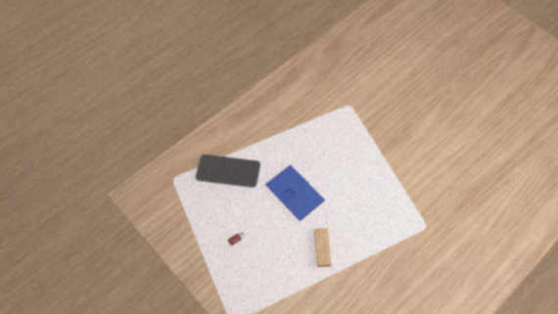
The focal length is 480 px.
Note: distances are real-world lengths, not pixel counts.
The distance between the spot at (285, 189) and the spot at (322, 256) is 19.5 cm.
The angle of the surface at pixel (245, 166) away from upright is 90 deg.
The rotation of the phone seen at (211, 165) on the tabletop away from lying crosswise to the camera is 10 deg.
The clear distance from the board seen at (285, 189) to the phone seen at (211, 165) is 2.1 cm.
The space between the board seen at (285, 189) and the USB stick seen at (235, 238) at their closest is 11.7 cm.
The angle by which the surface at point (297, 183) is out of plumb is 90 deg.
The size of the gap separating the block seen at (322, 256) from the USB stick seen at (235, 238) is 16.1 cm.
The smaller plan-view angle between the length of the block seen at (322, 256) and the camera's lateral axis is 87 deg.
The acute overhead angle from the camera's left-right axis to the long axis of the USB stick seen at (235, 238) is 33 deg.
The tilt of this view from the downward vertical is 29 deg.
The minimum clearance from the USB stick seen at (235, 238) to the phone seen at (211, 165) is 11.5 cm.
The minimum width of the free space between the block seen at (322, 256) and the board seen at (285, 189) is 4.1 cm.
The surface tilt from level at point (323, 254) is 0 deg.
